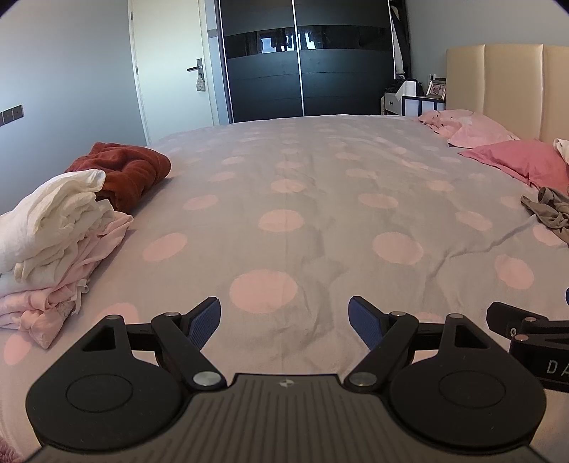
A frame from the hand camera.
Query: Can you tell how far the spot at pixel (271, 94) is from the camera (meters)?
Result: 2.304 m.
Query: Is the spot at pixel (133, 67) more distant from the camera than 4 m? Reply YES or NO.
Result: NO.
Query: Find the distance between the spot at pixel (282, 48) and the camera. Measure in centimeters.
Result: 205.1 cm.
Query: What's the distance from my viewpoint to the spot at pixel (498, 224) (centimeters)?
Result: 35.6 cm.
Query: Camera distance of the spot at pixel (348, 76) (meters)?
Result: 2.139 m.
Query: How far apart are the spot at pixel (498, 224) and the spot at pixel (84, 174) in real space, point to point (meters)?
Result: 0.700 m.
